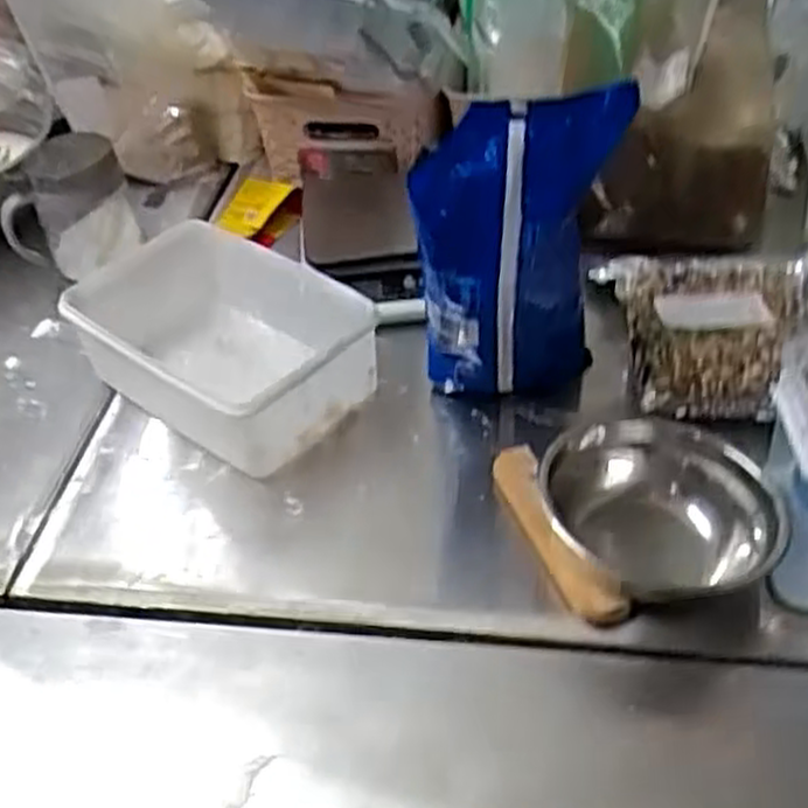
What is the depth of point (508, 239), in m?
0.60
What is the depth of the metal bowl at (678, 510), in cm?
58.2
